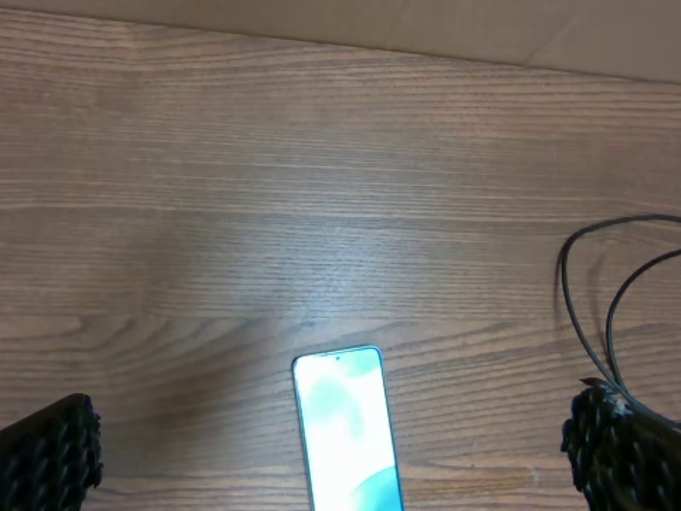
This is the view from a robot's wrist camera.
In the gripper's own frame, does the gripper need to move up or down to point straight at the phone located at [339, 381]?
down
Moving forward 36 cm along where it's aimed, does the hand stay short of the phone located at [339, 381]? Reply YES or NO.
NO
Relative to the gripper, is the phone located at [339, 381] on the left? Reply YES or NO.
NO
